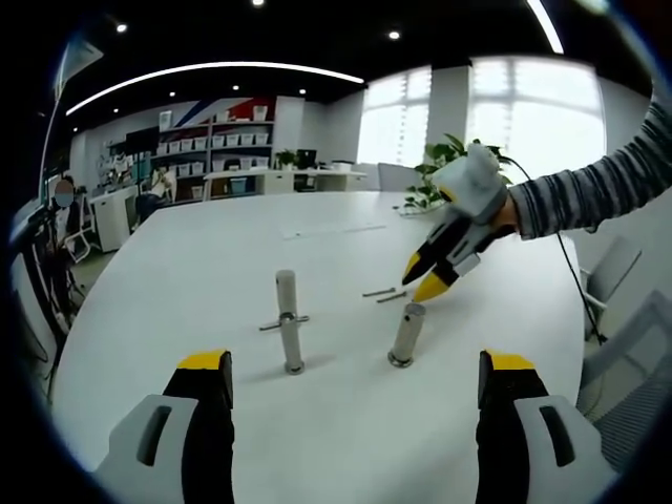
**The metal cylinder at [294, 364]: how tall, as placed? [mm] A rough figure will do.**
63 millimeters

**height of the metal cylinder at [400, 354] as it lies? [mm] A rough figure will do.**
64 millimeters

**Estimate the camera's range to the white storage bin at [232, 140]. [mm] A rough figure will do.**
3871 millimeters

